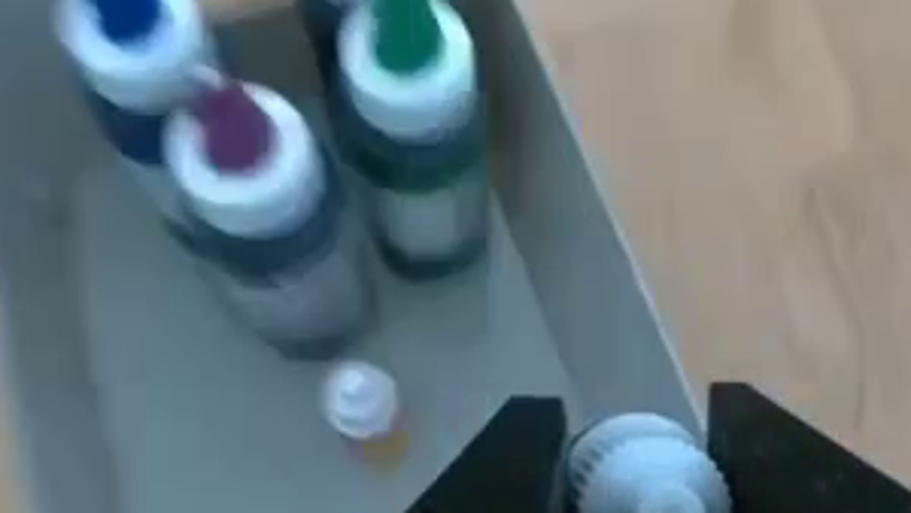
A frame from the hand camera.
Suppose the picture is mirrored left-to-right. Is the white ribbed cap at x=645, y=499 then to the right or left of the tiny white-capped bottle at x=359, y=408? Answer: left
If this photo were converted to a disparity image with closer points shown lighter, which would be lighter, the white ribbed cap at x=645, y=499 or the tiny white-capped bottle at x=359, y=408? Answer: the white ribbed cap
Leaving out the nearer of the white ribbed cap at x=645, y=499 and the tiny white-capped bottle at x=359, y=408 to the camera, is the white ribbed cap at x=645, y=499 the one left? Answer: no
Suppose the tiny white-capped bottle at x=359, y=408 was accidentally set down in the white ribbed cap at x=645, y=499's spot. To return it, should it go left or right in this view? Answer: left
